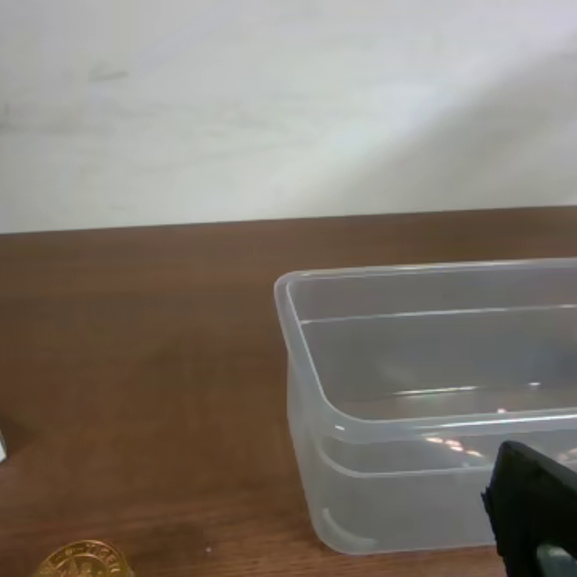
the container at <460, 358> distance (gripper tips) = 292 mm
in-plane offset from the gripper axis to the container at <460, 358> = 145 mm right, 122 mm down
